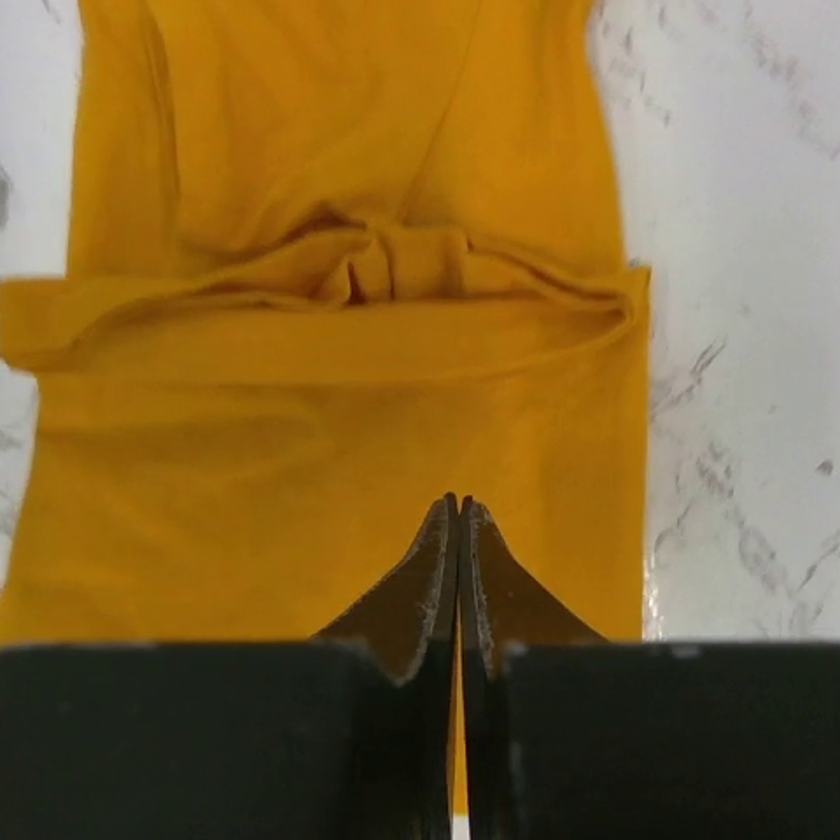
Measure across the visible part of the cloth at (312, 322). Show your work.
Actual span ≈ 20.8 cm
Opposite edges: (0, 322), (646, 322)
Apparent span = 646 - 0 = 646 px
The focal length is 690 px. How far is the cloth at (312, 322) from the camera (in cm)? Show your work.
Distance = focal length * actual span / apparent span = 690 * 20.8 / 646 = 22.2 cm
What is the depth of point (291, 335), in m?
0.216
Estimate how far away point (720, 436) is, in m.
0.245
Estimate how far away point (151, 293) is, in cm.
20.5
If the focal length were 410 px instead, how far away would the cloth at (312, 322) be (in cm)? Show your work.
Distance = focal length * actual span / apparent span = 410 * 20.8 / 646 = 13.2 cm
